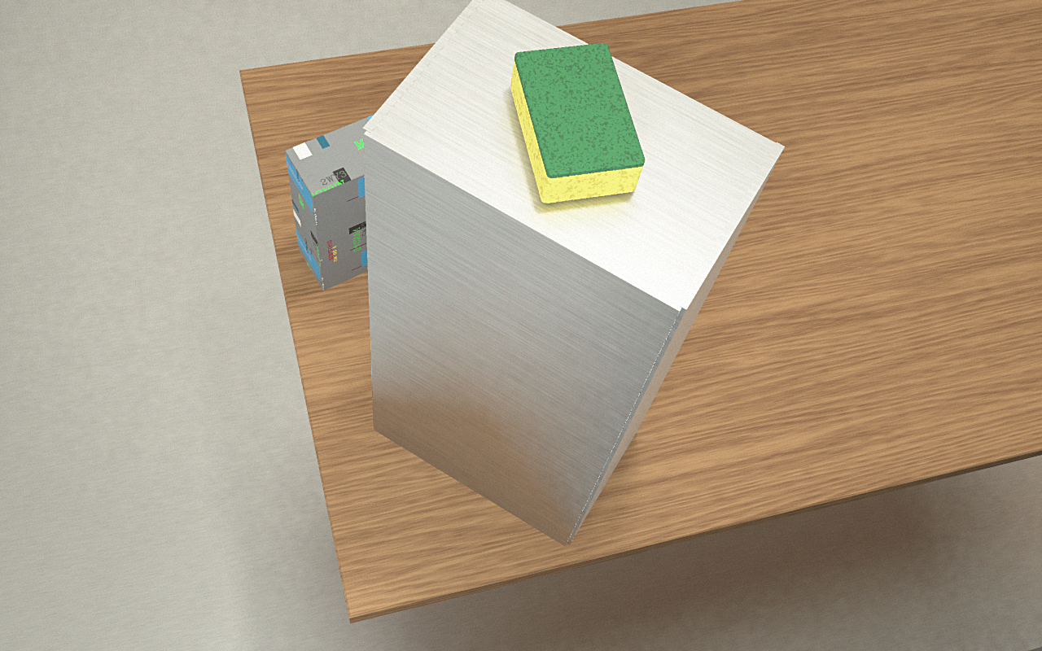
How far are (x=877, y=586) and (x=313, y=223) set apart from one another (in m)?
1.383

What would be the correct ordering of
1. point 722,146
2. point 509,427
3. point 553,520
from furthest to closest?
point 553,520, point 509,427, point 722,146

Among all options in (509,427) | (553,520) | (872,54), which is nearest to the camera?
(509,427)

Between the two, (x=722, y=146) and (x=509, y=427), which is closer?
(x=722, y=146)

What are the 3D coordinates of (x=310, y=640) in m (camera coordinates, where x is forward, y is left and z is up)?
(1.971, 0.366, -0.547)

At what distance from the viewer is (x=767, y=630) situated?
2061 millimetres

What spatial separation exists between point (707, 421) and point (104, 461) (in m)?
1.229

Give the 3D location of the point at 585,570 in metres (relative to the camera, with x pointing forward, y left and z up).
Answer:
(2.077, -0.119, -0.450)

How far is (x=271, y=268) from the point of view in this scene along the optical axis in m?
2.294

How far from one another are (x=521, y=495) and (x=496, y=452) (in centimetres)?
8.5

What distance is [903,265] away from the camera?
1490mm

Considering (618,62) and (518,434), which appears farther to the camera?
(518,434)

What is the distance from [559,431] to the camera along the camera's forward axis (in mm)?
1032

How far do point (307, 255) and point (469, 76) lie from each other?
0.584 meters

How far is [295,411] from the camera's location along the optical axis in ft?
7.088

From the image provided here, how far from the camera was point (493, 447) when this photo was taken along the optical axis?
1.152 meters

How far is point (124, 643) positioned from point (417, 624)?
49.8 centimetres

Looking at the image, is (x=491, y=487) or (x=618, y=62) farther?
(x=491, y=487)

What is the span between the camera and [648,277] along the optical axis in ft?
2.552

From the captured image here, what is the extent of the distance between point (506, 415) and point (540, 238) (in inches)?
12.36

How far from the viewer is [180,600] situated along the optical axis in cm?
197.9

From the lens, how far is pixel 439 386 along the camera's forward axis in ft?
3.617

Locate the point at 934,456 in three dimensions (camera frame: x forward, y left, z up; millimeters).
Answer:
(1368, -499, -159)
